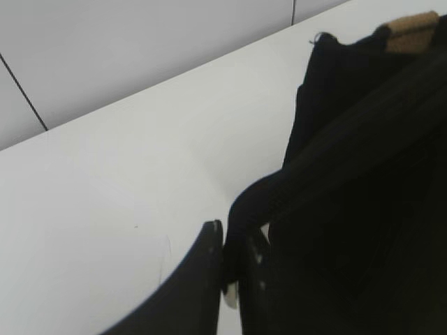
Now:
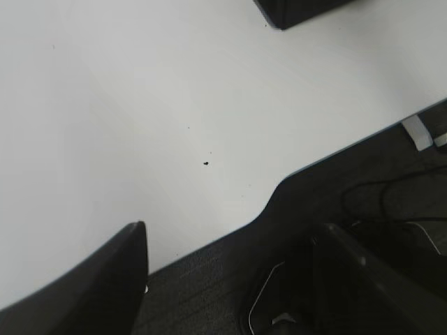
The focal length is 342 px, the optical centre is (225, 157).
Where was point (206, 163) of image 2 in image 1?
out of view
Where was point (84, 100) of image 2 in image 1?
out of view
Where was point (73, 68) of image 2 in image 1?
out of view
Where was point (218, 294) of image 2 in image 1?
out of view
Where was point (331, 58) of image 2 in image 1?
out of view
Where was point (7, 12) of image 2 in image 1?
out of view
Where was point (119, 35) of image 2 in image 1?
out of view
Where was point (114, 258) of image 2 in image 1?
on the gripper
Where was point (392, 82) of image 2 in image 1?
out of view
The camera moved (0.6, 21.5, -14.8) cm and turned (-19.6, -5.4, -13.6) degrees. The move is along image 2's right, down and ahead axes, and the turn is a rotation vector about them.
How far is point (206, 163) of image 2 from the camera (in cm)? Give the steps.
In image 1: out of view, so can't triangulate
Depth ≈ 36.1 cm
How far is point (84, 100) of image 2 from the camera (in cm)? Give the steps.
In image 1: out of view, so can't triangulate
Depth ≈ 37.7 cm
